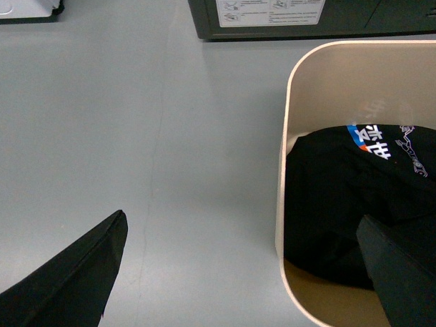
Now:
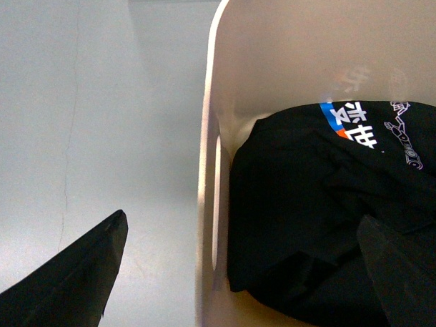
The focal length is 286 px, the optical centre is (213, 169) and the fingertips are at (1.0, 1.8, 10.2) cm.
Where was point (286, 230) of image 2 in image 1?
[321, 215]
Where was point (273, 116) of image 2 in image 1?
[311, 134]
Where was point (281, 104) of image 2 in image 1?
[317, 126]
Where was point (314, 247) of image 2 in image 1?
[340, 229]
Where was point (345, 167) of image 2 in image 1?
[366, 172]
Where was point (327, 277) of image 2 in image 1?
[351, 249]
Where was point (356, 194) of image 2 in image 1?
[374, 191]
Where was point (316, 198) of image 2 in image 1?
[343, 194]
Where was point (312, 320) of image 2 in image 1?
[337, 279]
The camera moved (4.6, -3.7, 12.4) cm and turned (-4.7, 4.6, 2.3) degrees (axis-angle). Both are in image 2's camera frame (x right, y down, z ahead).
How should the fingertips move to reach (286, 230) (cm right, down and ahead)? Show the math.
Same point in image 1: (321, 215)
Lens distortion: small
Without the rotation = (321, 215) rotated by (4.7, -4.6, -2.3) degrees = (296, 187)
Parallax in y = 187 − 230 = -43 px
Pixels from centre = 187 − 169 = 18 px
Depth = (focal length × move down − pixels from centre × move ahead) ÷ parallax = (286 × (-3.7) − 18 × 12.4) ÷ (-43) = (-1058.2 − 223.2) ÷ (-43) = -1281.4 ÷ (-43) = 29.8 cm
Right of the camera = (x − centre x) × depth ÷ focal length = (286 − 213) × 29.8 ÷ 286 = 7.6 cm
Down from the camera = (y − centre y) × depth ÷ focal length = (230 − 169) × 29.8 ÷ 286 = 6.4 cm
Offset = (right, down, depth) − fingertips = (7.6, 6.4, 29.8) − (1.0, 1.8, 10.2) = (6.6, 4.6, 19.6) cm
Between the fingers? no
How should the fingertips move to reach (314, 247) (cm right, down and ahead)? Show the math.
Same point in image 1: (340, 229)
Lens distortion: small
Without the rotation = (340, 229) rotated by (4.7, -4.6, -2.3) degrees = (314, 199)
Parallax in y = 199 − 247 = -48 px
Pixels from centre = 199 − 169 = 30 px
Depth = (focal length × move down − pixels from centre × move ahead) ÷ parallax = (286 × (-3.7) − 30 × 12.4) ÷ (-48) = (-1058.2 − 372) ÷ (-48) = -1430.2 ÷ (-48) = 29.8 cm
Right of the camera = (x − centre x) × depth ÷ focal length = (314 − 213) × 29.8 ÷ 286 = 10.5 cm
Down from the camera = (y − centre y) × depth ÷ focal length = (247 − 169) × 29.8 ÷ 286 = 8.1 cm
Offset = (right, down, depth) − fingertips = (10.5, 8.1, 29.8) − (1.0, 1.8, 10.2) = (9.5, 6.3, 19.6) cm
Between the fingers? no
